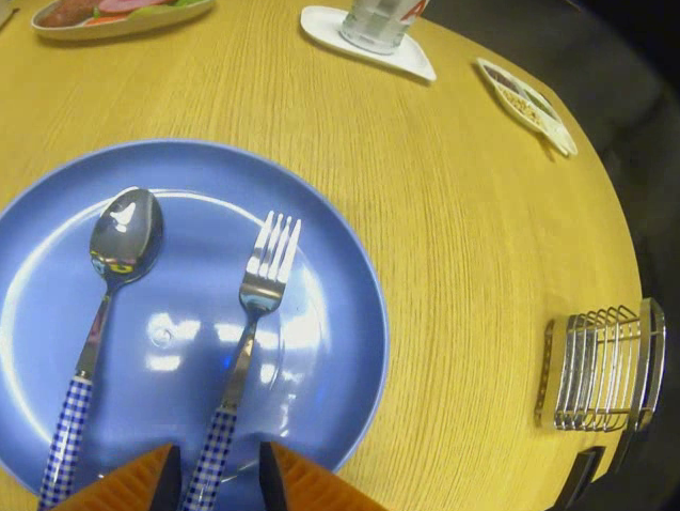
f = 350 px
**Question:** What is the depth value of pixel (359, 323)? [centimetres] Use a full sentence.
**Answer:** From where the picture was taken, pixel (359, 323) is about 15.8 cm away.

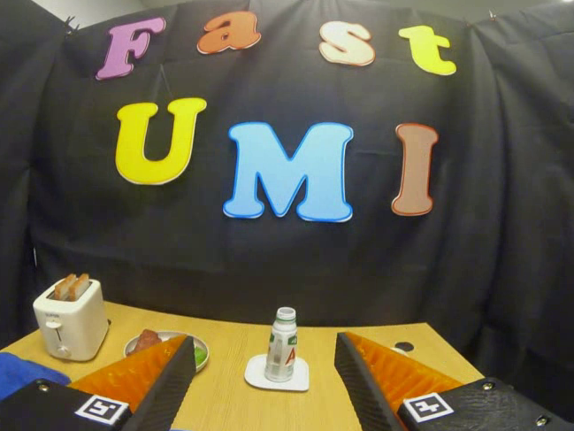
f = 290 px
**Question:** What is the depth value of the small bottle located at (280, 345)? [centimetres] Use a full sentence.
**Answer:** From where the picture was taken, the small bottle located at (280, 345) is about 50.8 cm away.

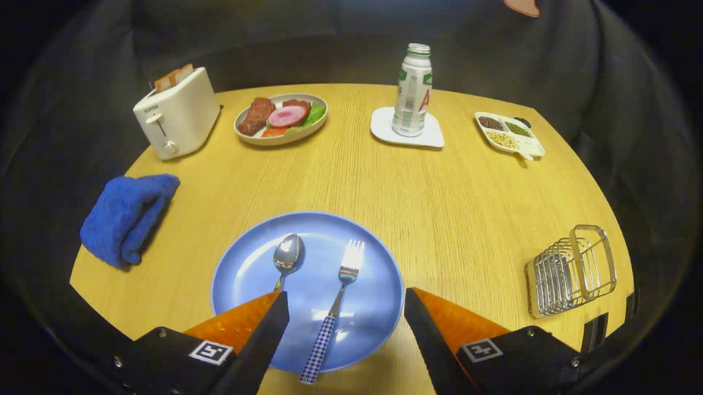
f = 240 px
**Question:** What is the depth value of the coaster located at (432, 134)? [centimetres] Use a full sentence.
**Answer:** From where the picture was taken, the coaster located at (432, 134) is about 42.5 cm away.

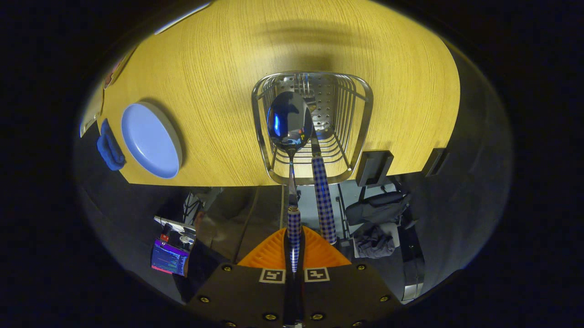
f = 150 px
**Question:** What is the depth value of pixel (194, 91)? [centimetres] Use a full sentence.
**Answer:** From where the picture was taken, pixel (194, 91) is about 15.4 cm away.

